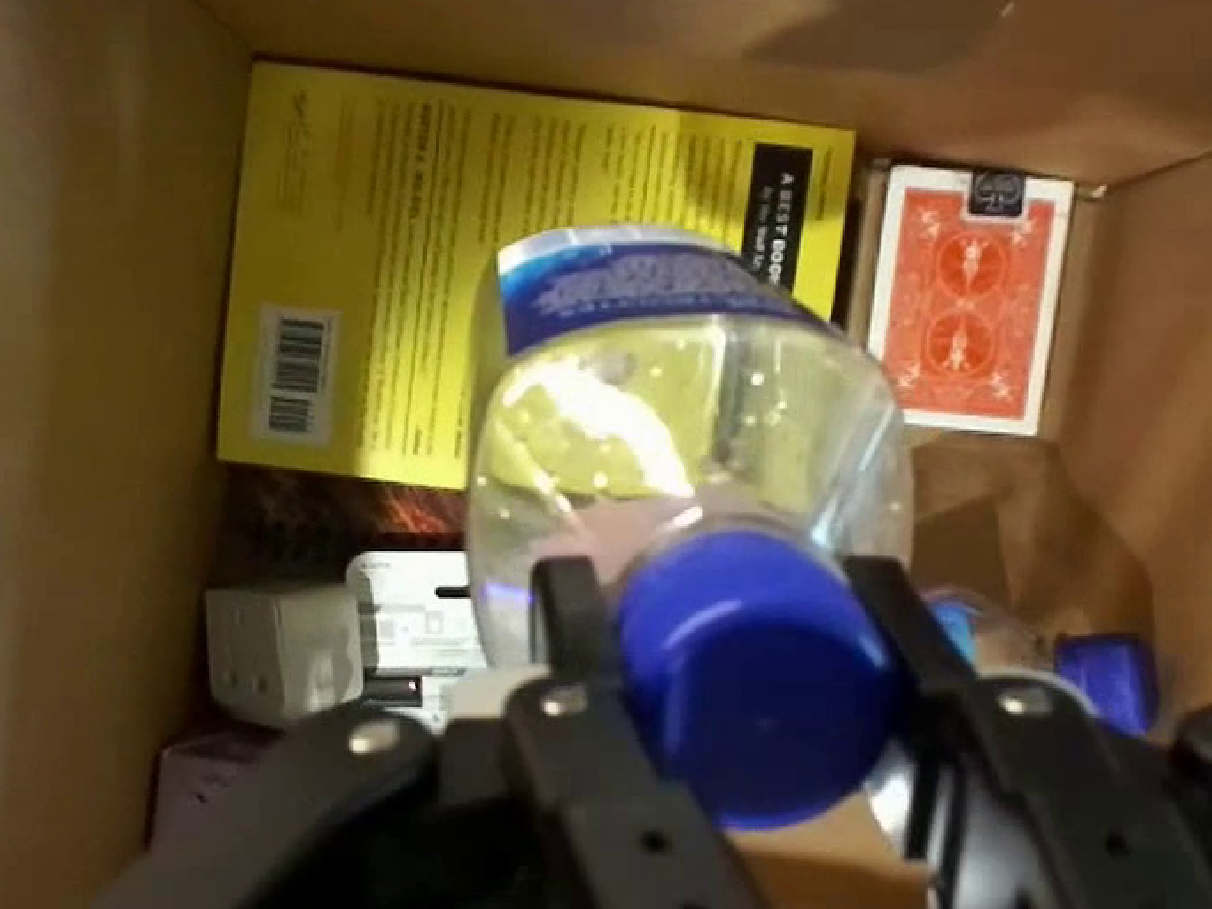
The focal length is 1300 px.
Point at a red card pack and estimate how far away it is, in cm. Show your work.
Position in the image: (977, 307)
Opposite edges: (947, 428), (981, 173)
Size in the image = sqrt((981 - 947)^2 + (428 - 173)^2) = 257 px
Physical size: about 9.2 cm
Depth = focal length * physical size / size in the image = 1300 * 9.2 / 257 = 46.5 cm
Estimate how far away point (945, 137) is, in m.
0.429
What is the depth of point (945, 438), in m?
0.492
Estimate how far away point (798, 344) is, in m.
0.183
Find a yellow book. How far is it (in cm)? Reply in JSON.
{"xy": [399, 279], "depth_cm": 45.3}
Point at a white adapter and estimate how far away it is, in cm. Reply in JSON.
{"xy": [282, 651], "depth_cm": 45.3}
